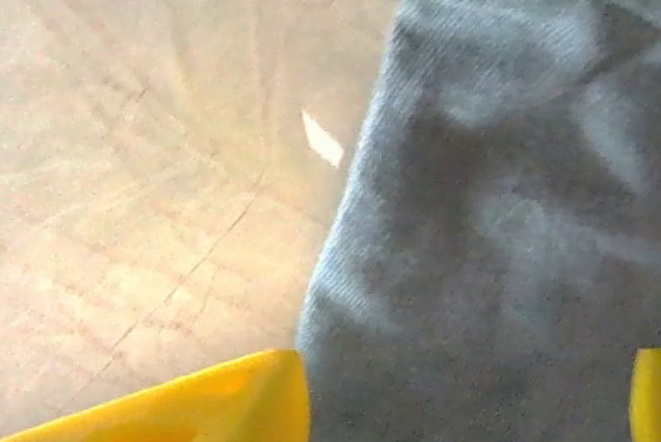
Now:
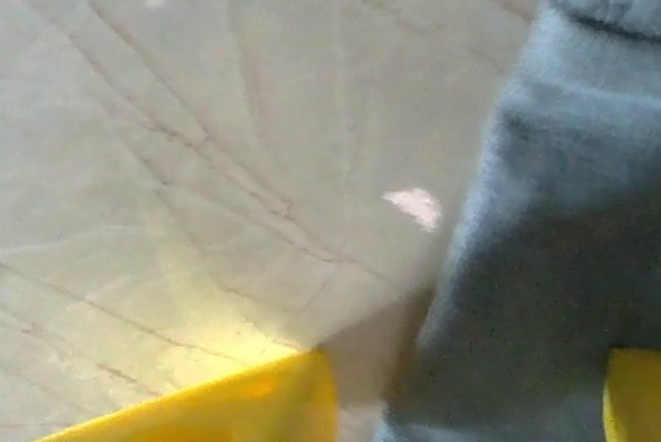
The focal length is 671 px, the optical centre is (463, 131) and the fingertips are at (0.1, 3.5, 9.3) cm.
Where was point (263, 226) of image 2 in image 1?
[193, 162]
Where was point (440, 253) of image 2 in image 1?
[344, 171]
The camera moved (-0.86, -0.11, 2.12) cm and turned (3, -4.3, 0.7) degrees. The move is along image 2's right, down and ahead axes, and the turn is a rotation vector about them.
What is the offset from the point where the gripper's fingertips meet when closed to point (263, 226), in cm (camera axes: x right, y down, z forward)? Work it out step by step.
Same point in image 1: (193, 162)
Lens distortion: small
With the camera's turn undone = (193, 162) rotated by (-3, 4.3, -0.7) degrees = (250, 199)
Shift in y = 199 − 226 = -27 px
Pixels from centre = 199 − 131 = 68 px
Depth = (focal length × move down − pixels from centre × move ahead) / shift = (671 × (-0.11) − 68 × 2.12) / (-27) = (-73.81 − 144.16) / (-27) = -217.97 / (-27) = 8.1 cm
Right of the camera = (x − centre x) × depth / focal length = (263 − 463) × 8.1 / 671 = -2.4 cm
Down from the camera = (y − centre y) × depth / focal length = (226 − 131) × 8.1 / 671 = 1.1 cm
From the fingertips = (right, down, depth) − fingertips = (-2.4, 1.1, 8.1) − (0.1, 3.5, 9.3) = (-2.5, -2.4, -1.2) cm
Between the fingers? no
